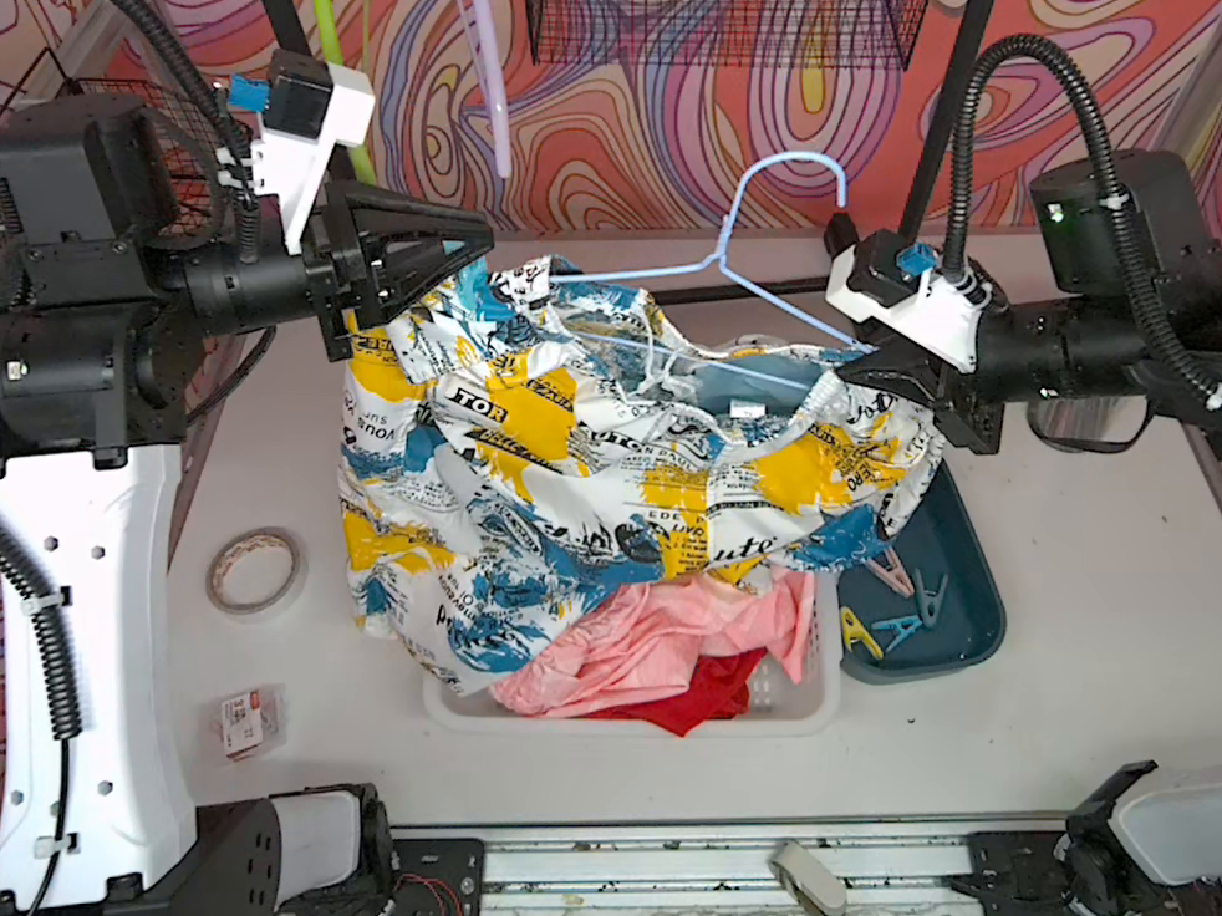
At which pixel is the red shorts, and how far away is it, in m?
(721, 687), 0.774 m
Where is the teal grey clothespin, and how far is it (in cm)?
(928, 600), 89.0 cm
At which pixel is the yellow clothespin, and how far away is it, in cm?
(853, 631), 87.1 cm
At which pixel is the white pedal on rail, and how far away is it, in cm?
(820, 891), 71.8 cm
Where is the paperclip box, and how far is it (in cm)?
(251, 717), 81.4 cm
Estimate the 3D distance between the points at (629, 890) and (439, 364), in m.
0.51
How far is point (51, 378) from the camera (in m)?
0.38
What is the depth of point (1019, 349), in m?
0.50
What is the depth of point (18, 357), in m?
0.38
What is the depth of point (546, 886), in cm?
75.9
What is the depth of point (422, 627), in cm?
73.5
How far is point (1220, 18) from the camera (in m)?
1.02
